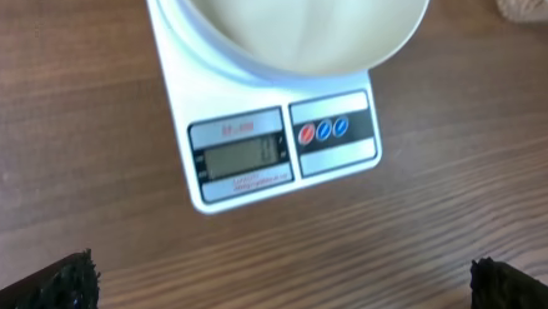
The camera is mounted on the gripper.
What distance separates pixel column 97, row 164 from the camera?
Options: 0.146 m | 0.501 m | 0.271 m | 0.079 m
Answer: 0.271 m
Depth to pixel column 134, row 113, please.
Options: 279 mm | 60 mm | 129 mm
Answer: 279 mm
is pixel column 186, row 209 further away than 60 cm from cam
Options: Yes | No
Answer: No
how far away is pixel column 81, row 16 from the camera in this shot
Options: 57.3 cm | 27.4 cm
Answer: 27.4 cm
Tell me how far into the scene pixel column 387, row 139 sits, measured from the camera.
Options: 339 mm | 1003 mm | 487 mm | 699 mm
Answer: 339 mm
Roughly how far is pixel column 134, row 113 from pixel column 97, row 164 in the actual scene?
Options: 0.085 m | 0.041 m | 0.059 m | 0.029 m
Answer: 0.041 m
